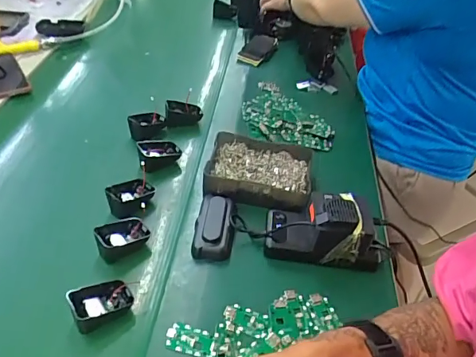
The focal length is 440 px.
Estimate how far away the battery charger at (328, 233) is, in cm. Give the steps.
Edge pixels: (264, 240), (382, 255)
True size ≈ 15.9 cm
Size in pixels = √((382 - 264)² + (255 - 240)²) = 119 px
Distance from the camera = focal length × true size / size in pixels = 440 × 15.9 / 119 = 58.8 cm
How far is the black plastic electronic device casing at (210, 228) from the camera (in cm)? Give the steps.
Edge pixels: (220, 196), (208, 261)
True size ≈ 9.2 cm
Size in pixels = √((220 - 208)² + (261 - 196)²) = 66 px
Distance from the camera = focal length × true size / size in pixels = 440 × 9.2 / 66 = 61.3 cm
